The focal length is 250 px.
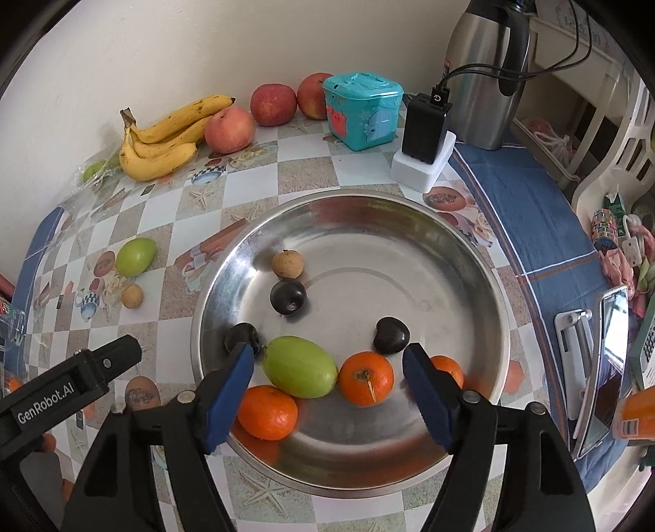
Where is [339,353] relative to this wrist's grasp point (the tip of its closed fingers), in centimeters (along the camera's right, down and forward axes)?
(0.9, 1.8, 5.5)

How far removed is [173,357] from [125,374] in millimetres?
71

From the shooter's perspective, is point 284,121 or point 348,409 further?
point 284,121

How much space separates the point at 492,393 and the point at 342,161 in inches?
11.07

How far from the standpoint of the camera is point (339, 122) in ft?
0.87

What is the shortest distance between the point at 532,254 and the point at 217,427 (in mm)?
308

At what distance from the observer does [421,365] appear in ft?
0.29

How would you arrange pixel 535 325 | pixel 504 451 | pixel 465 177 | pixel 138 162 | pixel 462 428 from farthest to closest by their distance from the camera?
pixel 138 162
pixel 465 177
pixel 535 325
pixel 504 451
pixel 462 428

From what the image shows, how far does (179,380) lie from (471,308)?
0.25 metres

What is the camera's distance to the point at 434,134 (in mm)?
193

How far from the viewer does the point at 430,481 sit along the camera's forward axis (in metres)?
0.13

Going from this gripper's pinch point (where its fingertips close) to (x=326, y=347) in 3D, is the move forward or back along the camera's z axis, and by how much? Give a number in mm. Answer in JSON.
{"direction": "forward", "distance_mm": 58}

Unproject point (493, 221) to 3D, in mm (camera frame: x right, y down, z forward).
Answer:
(185, -66, 227)

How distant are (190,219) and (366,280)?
210mm

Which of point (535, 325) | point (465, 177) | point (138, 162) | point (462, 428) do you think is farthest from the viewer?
point (138, 162)

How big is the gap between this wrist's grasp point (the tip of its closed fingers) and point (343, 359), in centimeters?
5.8

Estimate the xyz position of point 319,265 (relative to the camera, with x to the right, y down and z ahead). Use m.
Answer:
(-0.006, -0.014, 0.217)

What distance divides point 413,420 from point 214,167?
1.203ft

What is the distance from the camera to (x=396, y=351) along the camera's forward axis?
0.557 ft

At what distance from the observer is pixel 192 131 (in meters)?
0.30

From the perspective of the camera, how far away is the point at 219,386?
0.08m

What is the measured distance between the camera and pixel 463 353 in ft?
0.56

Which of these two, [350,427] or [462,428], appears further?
[350,427]

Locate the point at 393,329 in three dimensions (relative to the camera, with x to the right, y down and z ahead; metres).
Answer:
(0.047, 0.033, 0.169)

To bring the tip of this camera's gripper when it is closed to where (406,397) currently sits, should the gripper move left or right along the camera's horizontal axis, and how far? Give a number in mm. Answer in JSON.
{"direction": "right", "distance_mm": 58}

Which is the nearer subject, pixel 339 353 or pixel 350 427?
pixel 350 427

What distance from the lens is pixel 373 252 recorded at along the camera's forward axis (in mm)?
218
